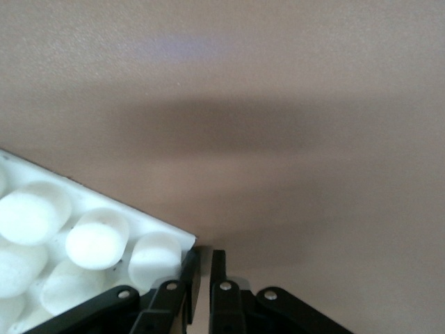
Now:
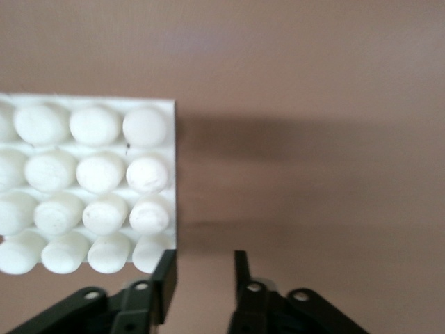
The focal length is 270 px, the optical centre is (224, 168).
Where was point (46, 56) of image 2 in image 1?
out of view
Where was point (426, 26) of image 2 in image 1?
[244, 44]
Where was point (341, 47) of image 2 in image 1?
[133, 91]
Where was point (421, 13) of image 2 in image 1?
[231, 30]
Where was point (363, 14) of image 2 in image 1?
[151, 44]
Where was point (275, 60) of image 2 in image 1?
[46, 124]
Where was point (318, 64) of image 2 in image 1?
[110, 118]
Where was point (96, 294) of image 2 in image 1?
on the gripper
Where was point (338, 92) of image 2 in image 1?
[152, 148]
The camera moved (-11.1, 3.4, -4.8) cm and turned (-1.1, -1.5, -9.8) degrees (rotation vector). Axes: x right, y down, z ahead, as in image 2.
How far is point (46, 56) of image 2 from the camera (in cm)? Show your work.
Match in image 1: out of view, so can't triangulate
Estimated depth ~ 16.7 cm
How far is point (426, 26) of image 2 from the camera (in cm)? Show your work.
Match in image 1: (244, 44)
Lens distortion: small
Corrected for the turn = (244, 44) rotated by (1.1, 1.5, 9.8) degrees = (273, 43)
Shift in x = 273 - 426 = -153 px
Pixels from centre = 273 - 224 = 49 px
Depth = (focal length * move right - pixels from centre * move ahead) / shift = (270 * (-11.1) - 49 * (-4.8)) / (-153) = (-2997 - (-235.2)) / (-153) = -2761.8 / (-153) = 18.1 cm
